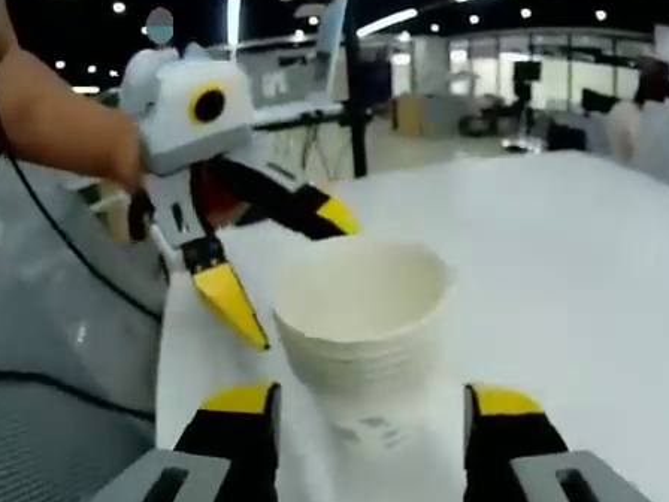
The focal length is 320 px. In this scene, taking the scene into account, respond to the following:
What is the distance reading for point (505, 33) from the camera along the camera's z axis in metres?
4.268

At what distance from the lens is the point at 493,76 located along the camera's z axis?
15.751ft

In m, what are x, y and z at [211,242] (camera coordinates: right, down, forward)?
(-0.073, -0.005, 0.177)

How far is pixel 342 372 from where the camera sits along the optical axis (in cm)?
10.2

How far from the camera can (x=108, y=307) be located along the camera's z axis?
0.802 feet

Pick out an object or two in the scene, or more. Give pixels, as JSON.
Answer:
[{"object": "grey chair", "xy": [9, 444]}]

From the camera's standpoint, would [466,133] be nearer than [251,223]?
No

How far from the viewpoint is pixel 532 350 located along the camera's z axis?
0.205 meters

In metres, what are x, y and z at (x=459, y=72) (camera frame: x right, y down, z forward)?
(2.299, -3.429, 5.015)

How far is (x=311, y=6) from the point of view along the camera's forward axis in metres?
4.285

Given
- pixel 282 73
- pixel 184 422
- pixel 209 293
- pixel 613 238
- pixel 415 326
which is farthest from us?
pixel 282 73

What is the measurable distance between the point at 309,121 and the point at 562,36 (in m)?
6.270

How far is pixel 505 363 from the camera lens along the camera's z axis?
200 mm

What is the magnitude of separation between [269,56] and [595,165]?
651.6 cm

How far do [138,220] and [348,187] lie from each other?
17.04 inches

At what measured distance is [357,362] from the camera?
9.8 centimetres

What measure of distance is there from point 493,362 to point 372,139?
18.313 ft

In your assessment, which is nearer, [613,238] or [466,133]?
[613,238]
